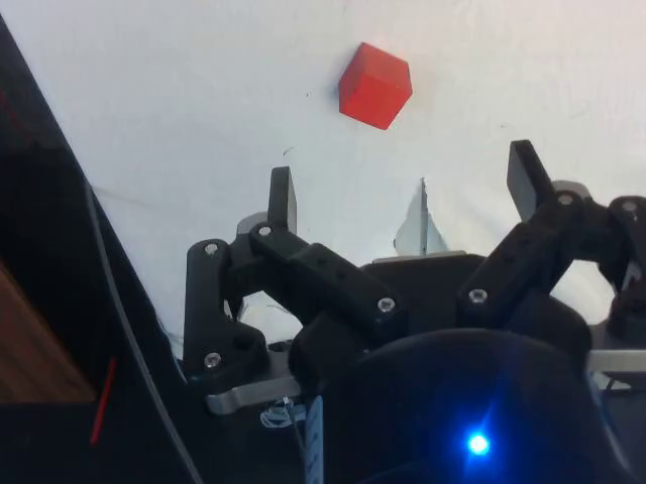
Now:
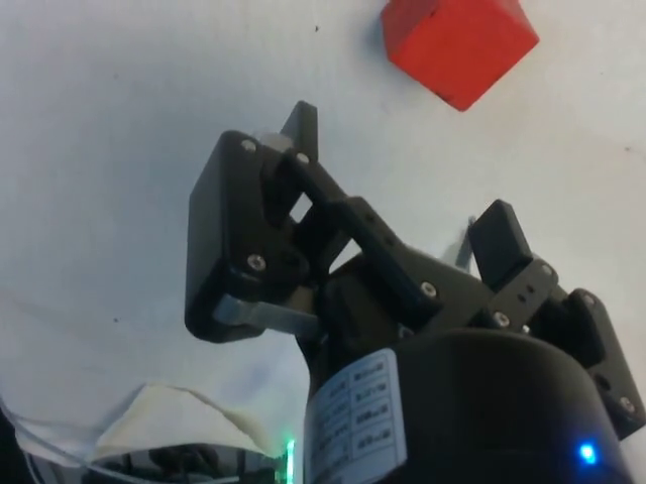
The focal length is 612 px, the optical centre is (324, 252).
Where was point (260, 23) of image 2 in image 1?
[277, 97]
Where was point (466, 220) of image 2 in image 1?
[419, 180]
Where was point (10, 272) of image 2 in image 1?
[163, 246]
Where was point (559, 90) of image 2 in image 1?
[449, 102]
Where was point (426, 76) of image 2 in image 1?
[361, 117]
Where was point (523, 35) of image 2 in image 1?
[403, 92]
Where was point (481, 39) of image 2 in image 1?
[382, 97]
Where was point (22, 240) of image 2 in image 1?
[168, 227]
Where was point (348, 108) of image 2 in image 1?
[334, 130]
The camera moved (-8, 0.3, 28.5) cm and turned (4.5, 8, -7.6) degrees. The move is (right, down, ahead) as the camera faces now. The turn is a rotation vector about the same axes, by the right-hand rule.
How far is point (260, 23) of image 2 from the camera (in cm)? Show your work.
Match in image 1: (277, 97)
Lens distortion: small
Without the rotation = (277, 97) rotated by (-4.5, -8, 7.6) degrees = (209, 134)
Disparity in y = 134 - 23 = 111 px
Pixels from centre = 134 - 252 = -118 px
Depth = (focal length × move down - pixels from centre × move ahead) / disparity = (612 × 0.3 - (-118) × 28.5) / 111 = (183.6 - (-3363)) / 111 = 3546.6 / 111 = 32.0 cm
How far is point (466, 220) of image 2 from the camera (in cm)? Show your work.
Match in image 1: (419, 180)
Lens distortion: small
Without the rotation = (419, 180) rotated by (-4.5, -8, 7.6) degrees = (338, 236)
Disparity in x = 338 - 466 = -128 px
Pixels from centre = 338 - 324 = 14 px
Depth = (focal length × move right - pixels from centre × move ahead) / disparity = (612 × (-8) - 14 × 28.5) / (-128) = (-4896 - 399) / (-128) = -5295 / (-128) = 41.4 cm
